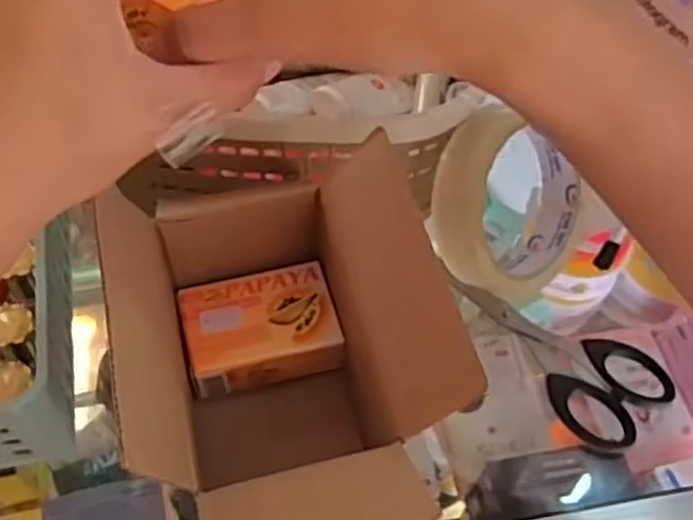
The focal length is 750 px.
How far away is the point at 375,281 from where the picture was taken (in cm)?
32.0

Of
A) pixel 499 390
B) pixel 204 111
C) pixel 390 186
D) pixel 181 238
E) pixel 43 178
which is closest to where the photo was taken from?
pixel 43 178

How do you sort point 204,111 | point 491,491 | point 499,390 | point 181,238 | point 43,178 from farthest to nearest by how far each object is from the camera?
point 499,390 > point 491,491 > point 181,238 > point 204,111 > point 43,178

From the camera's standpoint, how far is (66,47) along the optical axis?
0.20 metres

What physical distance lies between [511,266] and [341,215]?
121 mm

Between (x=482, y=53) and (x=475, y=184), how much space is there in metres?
0.16

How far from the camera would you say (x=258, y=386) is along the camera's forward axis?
1.184 ft

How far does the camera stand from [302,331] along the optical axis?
1.170 ft

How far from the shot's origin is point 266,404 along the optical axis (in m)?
0.36

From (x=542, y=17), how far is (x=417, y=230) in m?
0.11

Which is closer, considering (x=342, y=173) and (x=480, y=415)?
(x=342, y=173)

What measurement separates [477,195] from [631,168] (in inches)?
5.85

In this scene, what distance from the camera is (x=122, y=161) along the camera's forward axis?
0.724 feet

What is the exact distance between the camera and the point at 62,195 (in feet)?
0.69

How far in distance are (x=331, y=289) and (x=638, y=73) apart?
19.2cm

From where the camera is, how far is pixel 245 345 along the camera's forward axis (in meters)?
0.35

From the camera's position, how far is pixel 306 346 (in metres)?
0.35

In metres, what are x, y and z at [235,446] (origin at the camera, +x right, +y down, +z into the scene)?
(-0.055, 0.092, 0.359)

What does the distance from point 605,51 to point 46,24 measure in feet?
0.47

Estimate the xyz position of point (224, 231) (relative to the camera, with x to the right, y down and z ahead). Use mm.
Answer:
(-59, -13, 353)

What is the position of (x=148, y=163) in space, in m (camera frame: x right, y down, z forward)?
(-0.106, -0.051, 0.393)

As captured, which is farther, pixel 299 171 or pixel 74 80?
pixel 299 171
